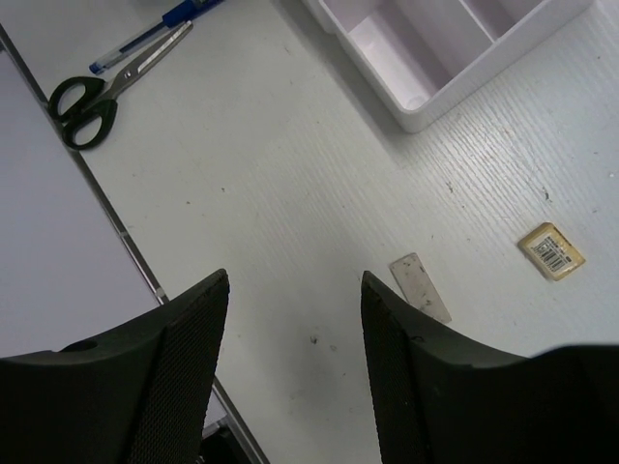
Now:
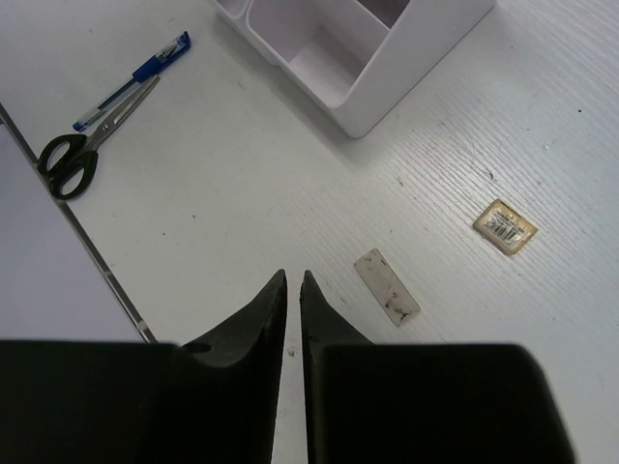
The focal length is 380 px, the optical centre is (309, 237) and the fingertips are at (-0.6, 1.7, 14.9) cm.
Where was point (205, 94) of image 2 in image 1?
[245, 53]
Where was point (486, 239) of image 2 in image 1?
[529, 260]
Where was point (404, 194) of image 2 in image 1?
[452, 201]
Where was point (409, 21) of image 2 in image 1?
[516, 33]
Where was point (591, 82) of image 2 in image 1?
out of view
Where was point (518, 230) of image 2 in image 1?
[566, 258]
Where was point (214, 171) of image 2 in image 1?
[249, 143]
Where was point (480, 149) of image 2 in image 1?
[540, 166]
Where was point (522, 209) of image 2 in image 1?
[572, 235]
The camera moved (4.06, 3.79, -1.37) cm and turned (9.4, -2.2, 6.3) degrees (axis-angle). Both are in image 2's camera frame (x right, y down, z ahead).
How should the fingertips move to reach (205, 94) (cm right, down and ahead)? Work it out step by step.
Match in image 1: (245, 53)
Lens distortion: small
With the camera's turn undone = (245, 53) rotated by (-9.4, 2.2, -6.3) degrees = (248, 132)
Shift in x = 248 − 205 = 43 px
Pixels from centre = 248 − 309 = -61 px
Depth = (focal length × move right − pixels from centre × move ahead) / shift = (380 × 4.06 − (-61) × (-1.37)) / 43 = (1542.8 − 83.57) / 43 = 1459.23 / 43 = 33.9 cm
Right of the camera = (x − centre x) × depth / focal length = (205 − 309) × 33.9 / 380 = -9.3 cm
Down from the camera = (y − centre y) × depth / focal length = (94 − 237) × 33.9 / 380 = -12.8 cm
Offset = (right, down, depth) − fingertips = (-9.3, -12.8, 33.9) − (-0.6, 1.7, 14.9) = (-8.7, -14.5, 19.0) cm
Is that point where the fingertips would close? no
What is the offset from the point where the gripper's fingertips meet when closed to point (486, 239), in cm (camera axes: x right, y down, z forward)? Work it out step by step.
Match in image 1: (529, 260)
Lens distortion: small
With the camera's turn undone = (529, 260) rotated by (-9.4, 2.2, -6.3) degrees = (558, 298)
Shift in x = 558 − 486 = 72 px
Pixels from centre = 558 − 309 = 249 px
Depth = (focal length × move right − pixels from centre × move ahead) / shift = (380 × 4.06 − 249 × (-1.37)) / 72 = (1542.8 − (-341.13)) / 72 = 1883.93 / 72 = 26.2 cm
Right of the camera = (x − centre x) × depth / focal length = (486 − 309) × 26.2 / 380 = 12.2 cm
Down from the camera = (y − centre y) × depth / focal length = (239 − 237) × 26.2 / 380 = 0.1 cm
Offset = (right, down, depth) − fingertips = (12.2, 0.1, 26.2) − (-0.6, 1.7, 14.9) = (12.8, -1.6, 11.3) cm
Is that point where the fingertips would close? no
